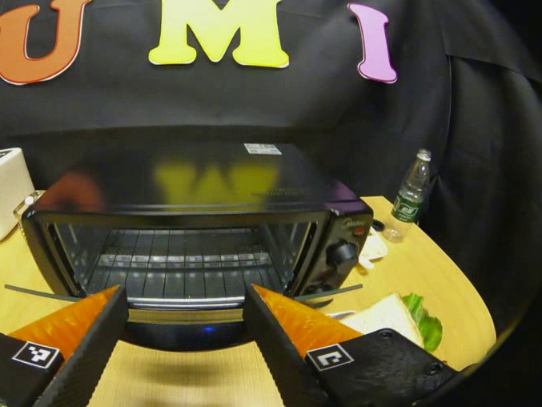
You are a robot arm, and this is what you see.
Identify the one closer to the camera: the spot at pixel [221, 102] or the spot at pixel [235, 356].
the spot at pixel [235, 356]

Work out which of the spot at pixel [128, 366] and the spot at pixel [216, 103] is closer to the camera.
the spot at pixel [128, 366]

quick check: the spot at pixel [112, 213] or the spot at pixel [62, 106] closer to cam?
the spot at pixel [112, 213]

